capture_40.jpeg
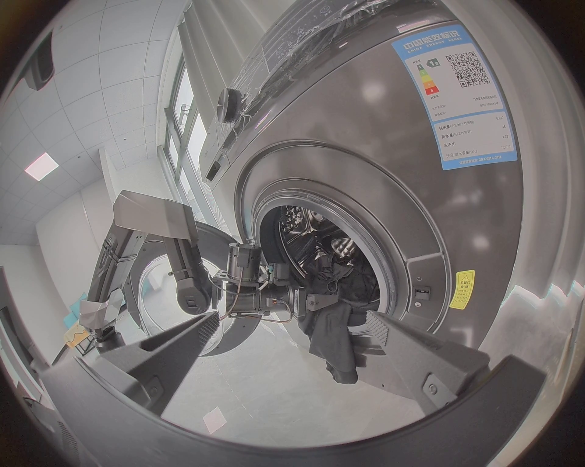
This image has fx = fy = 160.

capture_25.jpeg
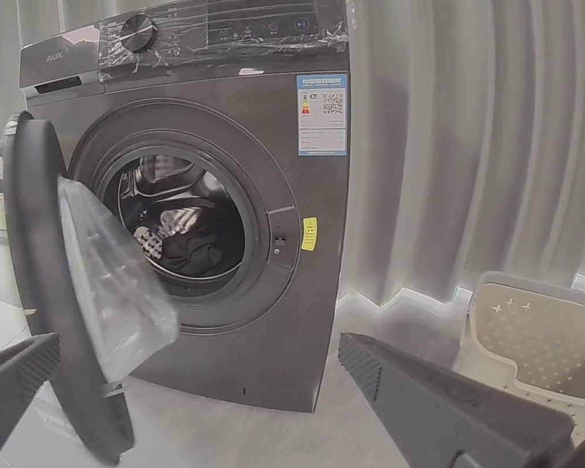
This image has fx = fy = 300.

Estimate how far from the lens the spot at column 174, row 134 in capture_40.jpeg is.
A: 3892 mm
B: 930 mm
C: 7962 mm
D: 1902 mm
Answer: D
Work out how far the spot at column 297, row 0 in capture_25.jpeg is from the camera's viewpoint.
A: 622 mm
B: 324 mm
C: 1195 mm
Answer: B
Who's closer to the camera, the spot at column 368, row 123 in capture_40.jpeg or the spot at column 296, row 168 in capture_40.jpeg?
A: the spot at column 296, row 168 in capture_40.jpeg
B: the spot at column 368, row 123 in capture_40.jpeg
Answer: B
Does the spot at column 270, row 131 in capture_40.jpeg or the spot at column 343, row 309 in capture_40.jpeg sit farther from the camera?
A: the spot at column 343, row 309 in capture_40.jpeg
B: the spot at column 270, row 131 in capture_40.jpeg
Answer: A
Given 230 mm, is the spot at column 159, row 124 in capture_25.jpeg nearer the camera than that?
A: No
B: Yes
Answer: A
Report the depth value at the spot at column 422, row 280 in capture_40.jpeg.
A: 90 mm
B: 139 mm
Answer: B
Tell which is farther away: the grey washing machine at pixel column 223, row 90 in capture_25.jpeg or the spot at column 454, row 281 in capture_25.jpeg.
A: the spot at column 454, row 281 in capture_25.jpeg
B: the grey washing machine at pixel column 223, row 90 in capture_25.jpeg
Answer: A
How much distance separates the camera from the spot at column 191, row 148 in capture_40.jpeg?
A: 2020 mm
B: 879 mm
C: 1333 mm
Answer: A
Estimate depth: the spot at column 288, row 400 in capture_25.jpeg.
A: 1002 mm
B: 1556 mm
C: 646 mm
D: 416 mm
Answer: C
